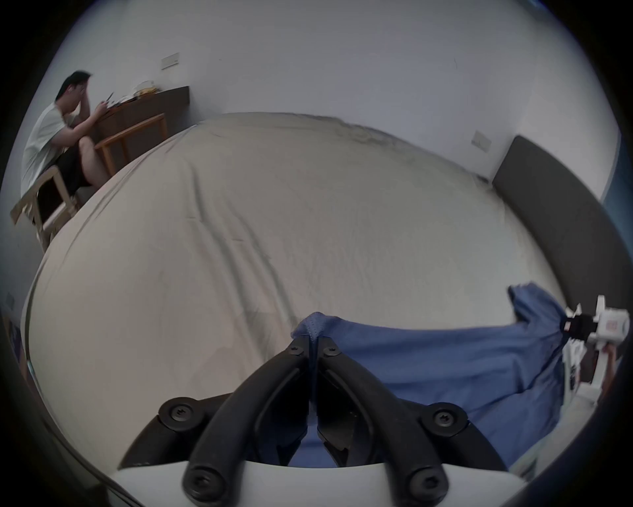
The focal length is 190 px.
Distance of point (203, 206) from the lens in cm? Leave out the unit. 29.5
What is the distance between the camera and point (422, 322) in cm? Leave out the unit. 22.3
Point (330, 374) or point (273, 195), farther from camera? point (273, 195)
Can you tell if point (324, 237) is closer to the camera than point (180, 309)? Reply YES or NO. NO
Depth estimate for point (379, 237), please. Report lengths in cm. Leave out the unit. 31.4
